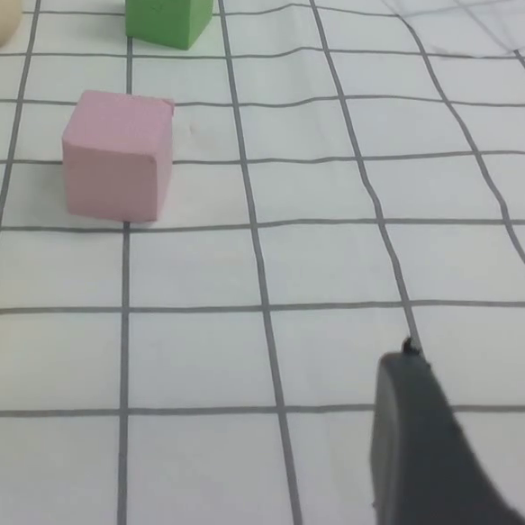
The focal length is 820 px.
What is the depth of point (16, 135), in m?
0.347
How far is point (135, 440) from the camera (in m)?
0.240
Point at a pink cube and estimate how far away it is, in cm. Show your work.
Location: (118, 131)
Edges: (108, 218), (124, 94)
Size in pixels = √((124 - 108)² + (218 - 94)²) = 125 px
True size ≈ 4.7 cm
Depth = focal length · true size / size in pixels = 820 · 4.7 / 125 = 30.8 cm
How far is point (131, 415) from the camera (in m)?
0.247
